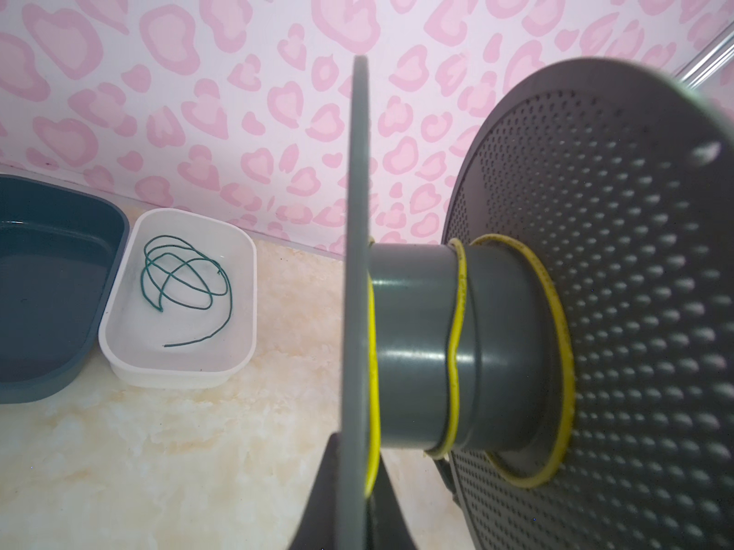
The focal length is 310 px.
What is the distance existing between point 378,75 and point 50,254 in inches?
20.20

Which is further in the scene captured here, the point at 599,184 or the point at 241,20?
the point at 241,20

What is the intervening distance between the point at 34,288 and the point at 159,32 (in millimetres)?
333

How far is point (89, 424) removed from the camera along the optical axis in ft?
0.999

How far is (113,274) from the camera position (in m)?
0.341

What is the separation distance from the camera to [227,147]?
499 millimetres

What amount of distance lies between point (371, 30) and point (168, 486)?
1.937ft

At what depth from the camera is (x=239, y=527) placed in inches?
12.86

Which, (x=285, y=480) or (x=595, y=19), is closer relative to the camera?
(x=285, y=480)

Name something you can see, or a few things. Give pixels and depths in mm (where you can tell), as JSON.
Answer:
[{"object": "green cable", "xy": [188, 281]}, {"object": "dark blue tray", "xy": [15, 286], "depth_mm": 334}, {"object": "white tray", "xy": [250, 304], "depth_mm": 433}, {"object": "yellow cable", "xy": [459, 304]}]

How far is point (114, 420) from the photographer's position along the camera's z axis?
0.318m

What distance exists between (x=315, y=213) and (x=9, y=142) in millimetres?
465

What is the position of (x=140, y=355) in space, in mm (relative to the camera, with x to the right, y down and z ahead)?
(-278, 92, 363)

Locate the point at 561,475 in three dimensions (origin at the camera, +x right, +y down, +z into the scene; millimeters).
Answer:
(52, 50, 86)

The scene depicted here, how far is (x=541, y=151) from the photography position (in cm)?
9.8

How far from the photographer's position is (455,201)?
17.8 centimetres

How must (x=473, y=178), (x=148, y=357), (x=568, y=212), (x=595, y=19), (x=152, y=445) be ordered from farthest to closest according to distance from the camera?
(x=595, y=19), (x=148, y=357), (x=152, y=445), (x=473, y=178), (x=568, y=212)

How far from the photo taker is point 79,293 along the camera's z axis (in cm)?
36.6
